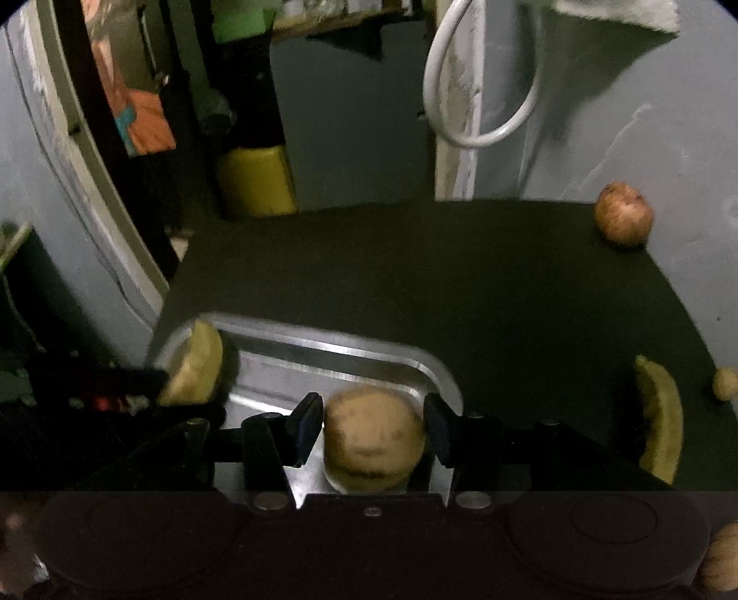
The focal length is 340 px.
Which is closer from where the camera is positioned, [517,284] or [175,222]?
[517,284]

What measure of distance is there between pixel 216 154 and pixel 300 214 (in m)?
1.273

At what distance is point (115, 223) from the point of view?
1.903 ft

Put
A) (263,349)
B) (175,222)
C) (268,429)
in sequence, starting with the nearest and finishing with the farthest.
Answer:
(268,429) → (263,349) → (175,222)

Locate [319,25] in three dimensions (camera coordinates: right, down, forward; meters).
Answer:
(-0.133, -0.717, 0.609)

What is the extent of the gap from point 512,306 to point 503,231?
0.298 feet

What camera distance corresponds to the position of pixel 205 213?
1351 millimetres

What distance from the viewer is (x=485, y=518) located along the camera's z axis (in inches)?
1.94

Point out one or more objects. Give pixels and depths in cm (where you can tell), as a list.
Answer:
- striped melon (374,443): 11.6 cm
- small round fruit (725,383)

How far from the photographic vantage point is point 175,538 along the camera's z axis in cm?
4.0

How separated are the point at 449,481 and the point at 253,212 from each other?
64.70 inches

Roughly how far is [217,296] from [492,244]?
0.791ft

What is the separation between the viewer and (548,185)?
0.474 m

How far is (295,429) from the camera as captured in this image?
0.322 feet

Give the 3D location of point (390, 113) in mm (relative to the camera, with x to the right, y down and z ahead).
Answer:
(45, -569, 835)

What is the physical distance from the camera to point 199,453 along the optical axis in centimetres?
7.2

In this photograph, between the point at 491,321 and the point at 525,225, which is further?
the point at 525,225

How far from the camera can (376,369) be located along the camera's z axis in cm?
20.9
